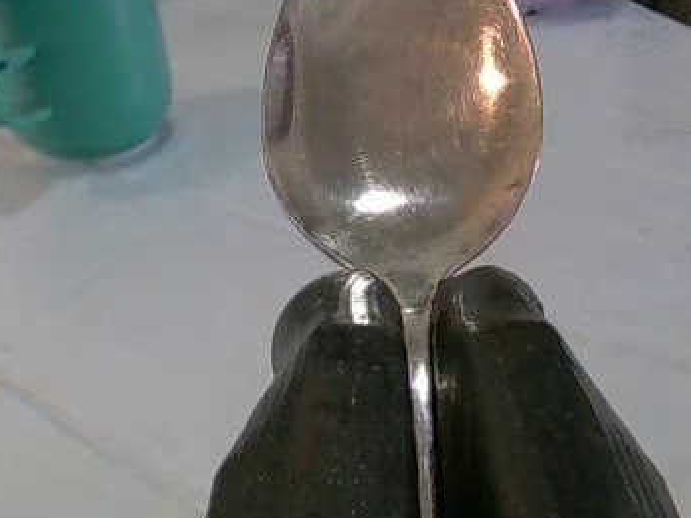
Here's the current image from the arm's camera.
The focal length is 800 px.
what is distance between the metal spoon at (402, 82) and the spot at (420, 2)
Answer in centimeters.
About 1.2 centimetres, straight-line.
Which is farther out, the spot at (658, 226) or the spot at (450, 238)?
The spot at (658, 226) is the more distant one.
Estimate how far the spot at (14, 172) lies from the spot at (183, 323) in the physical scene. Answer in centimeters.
Approximately 15.5 centimetres.
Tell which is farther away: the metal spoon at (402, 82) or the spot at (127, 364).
That would be the spot at (127, 364).
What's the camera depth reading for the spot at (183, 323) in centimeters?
24.5 centimetres, roughly.
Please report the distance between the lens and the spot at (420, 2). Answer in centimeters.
About 11.4 centimetres.
